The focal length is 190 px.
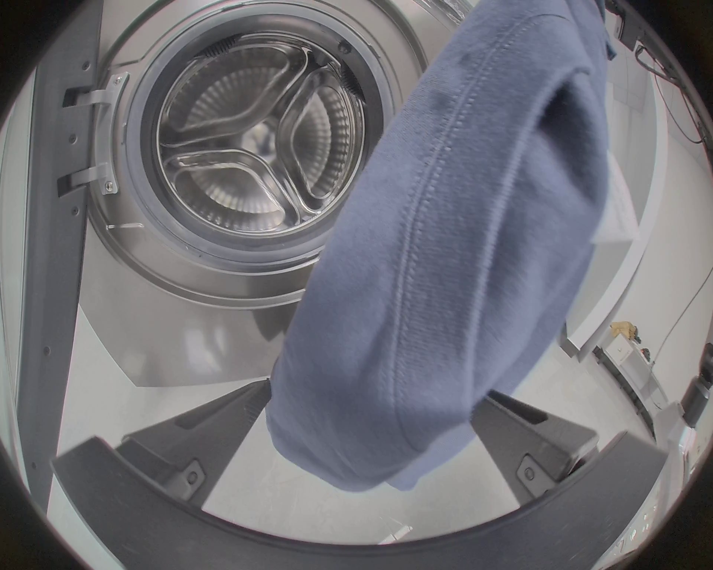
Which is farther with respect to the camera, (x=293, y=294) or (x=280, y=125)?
(x=280, y=125)

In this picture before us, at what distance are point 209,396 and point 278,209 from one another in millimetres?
484

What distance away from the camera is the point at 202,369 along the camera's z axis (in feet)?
0.972

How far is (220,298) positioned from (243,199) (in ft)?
0.984

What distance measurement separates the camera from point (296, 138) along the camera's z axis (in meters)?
0.394

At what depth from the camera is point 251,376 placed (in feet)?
1.217

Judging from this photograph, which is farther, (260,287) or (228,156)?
(228,156)

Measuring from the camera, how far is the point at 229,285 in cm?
24.0

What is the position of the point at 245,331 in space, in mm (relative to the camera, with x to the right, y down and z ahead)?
(-186, 79, 295)

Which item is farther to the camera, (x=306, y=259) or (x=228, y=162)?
(x=228, y=162)

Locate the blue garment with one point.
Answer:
[460, 259]

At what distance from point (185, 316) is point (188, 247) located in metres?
0.111

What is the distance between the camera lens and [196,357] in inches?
10.79

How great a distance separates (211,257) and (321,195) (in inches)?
15.12

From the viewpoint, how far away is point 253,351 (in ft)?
1.086

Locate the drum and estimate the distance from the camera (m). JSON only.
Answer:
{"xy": [252, 140], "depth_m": 0.353}

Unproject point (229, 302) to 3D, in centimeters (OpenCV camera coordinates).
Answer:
(-18.4, 2.7, 25.2)

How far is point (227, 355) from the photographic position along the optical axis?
0.307 meters

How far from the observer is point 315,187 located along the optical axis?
0.500 m
